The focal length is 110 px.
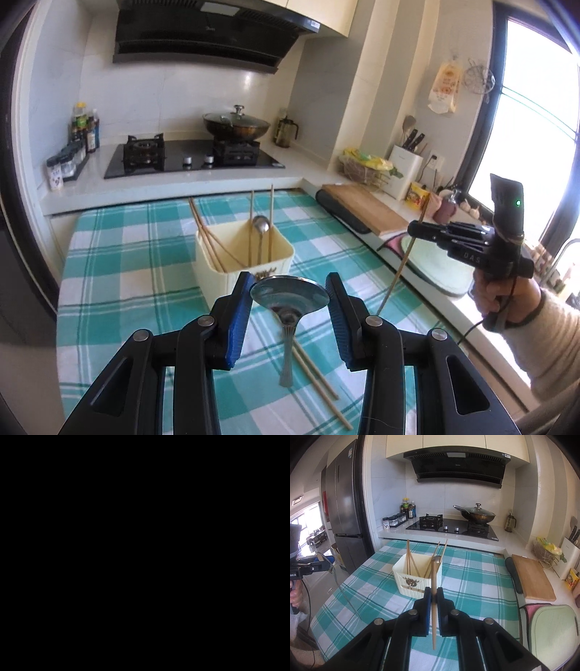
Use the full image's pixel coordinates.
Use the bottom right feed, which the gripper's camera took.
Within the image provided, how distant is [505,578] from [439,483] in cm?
112.3

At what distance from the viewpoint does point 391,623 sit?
65mm

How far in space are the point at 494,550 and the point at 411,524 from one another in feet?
2.53

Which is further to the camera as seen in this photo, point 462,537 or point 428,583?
point 462,537

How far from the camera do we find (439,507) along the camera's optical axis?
117.5cm

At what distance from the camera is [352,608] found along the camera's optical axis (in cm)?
35.0

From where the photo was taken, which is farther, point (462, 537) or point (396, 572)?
point (462, 537)

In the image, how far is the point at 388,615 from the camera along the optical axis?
0.35 metres

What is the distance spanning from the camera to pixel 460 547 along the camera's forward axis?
2.456 feet

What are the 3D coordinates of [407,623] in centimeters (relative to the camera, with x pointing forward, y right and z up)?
(6.3, -1.7, -4.1)

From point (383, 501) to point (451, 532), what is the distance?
0.69 meters

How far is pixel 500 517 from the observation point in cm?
101.2

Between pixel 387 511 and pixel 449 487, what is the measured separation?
713 mm

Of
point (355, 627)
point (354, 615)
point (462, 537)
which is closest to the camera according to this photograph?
point (355, 627)

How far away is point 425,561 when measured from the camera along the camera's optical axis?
444mm

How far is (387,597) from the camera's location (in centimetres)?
41.6

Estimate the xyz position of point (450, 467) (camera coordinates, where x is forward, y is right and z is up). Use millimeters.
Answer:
(756, 163, 869)
